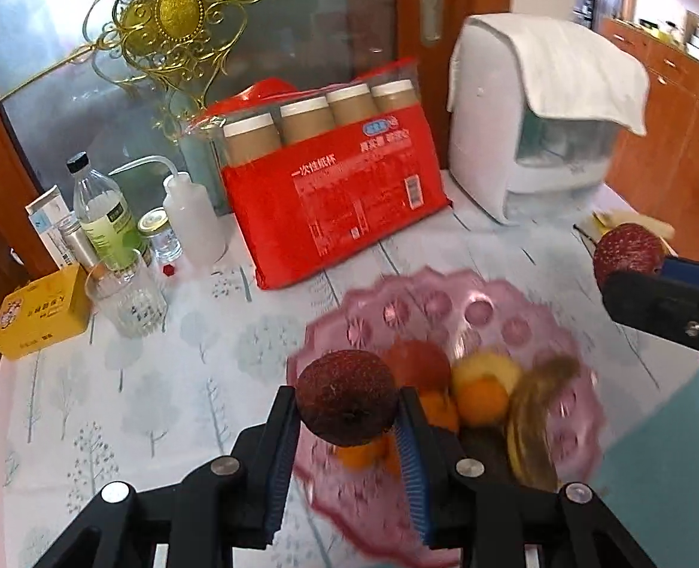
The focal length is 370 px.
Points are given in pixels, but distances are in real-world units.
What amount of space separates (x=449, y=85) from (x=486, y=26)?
0.597 feet

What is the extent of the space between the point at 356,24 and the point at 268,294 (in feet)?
1.361

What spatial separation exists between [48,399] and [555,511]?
53.1cm

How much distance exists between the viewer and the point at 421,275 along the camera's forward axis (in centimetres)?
36.1

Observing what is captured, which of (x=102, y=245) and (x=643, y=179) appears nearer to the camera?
(x=102, y=245)

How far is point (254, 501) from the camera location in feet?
0.225

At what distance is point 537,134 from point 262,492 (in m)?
0.476

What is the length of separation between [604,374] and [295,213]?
39.8 cm

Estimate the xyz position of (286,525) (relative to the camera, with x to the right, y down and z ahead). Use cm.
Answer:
(-5.3, 20.8, 26.5)

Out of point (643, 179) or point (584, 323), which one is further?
point (643, 179)

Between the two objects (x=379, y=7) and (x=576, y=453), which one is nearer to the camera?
(x=576, y=453)

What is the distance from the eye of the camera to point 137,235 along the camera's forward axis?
0.459m

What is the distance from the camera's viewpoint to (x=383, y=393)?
0.108m

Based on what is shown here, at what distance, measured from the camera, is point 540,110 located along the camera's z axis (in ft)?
1.079

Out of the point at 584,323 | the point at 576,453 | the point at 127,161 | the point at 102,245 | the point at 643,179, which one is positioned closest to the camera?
the point at 576,453

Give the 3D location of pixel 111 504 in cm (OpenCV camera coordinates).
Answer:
(-5.2, 4.7, 5.6)

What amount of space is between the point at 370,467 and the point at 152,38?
0.563 meters

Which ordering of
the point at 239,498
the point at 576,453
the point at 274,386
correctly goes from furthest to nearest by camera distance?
1. the point at 274,386
2. the point at 576,453
3. the point at 239,498

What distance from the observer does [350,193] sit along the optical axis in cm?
41.8

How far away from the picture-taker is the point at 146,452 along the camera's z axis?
308 mm

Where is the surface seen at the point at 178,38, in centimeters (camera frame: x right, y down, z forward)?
(-22.2, -33.1, 36.9)

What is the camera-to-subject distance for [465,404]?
26.2 centimetres

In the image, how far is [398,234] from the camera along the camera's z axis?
506mm
